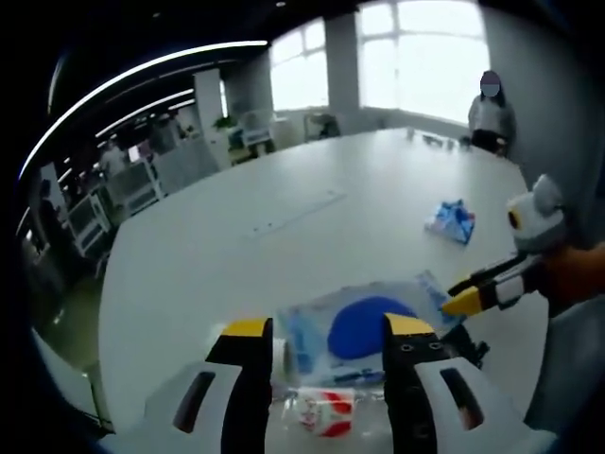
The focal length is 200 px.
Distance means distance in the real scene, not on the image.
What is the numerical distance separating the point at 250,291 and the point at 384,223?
298mm

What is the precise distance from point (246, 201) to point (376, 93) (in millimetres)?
2547

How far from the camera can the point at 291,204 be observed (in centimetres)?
50.4

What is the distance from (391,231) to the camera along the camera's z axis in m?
0.40

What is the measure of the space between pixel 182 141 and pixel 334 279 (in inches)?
103.60

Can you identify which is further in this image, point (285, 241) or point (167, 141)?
point (167, 141)

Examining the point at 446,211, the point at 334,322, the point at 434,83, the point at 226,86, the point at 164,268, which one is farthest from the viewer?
the point at 226,86

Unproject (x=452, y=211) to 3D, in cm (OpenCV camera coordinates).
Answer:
(29.7, -5.0, 38.7)

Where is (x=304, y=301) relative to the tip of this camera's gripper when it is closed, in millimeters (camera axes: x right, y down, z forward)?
(-22, 48, 154)

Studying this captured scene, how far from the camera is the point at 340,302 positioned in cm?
25.4

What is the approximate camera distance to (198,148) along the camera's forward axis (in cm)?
110.3

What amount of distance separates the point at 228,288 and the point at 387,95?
2.74 metres

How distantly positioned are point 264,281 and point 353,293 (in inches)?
5.67

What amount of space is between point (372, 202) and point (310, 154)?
20.16 inches

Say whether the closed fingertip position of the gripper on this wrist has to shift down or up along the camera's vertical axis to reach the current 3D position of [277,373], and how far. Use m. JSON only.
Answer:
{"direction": "down", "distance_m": 0.086}

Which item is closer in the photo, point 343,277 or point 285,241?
point 343,277

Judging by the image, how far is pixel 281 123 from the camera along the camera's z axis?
2.84 metres

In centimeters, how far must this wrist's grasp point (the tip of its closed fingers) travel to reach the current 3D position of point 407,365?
7.5

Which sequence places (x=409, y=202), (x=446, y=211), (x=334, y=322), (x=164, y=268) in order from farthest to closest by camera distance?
(x=409, y=202)
(x=446, y=211)
(x=164, y=268)
(x=334, y=322)

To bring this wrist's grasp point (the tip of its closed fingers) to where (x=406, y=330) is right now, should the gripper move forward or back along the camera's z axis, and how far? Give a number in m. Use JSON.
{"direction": "back", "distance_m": 0.039}

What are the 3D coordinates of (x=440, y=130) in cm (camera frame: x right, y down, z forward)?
(135.1, -116.9, 179.5)

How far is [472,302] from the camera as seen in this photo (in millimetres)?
156

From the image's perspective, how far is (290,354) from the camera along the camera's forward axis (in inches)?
7.50

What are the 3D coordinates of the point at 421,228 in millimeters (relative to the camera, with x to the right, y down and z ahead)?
(214, -10, 397)

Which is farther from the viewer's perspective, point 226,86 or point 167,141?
point 226,86

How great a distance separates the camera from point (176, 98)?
327.0 cm

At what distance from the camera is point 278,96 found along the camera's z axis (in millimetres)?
3458
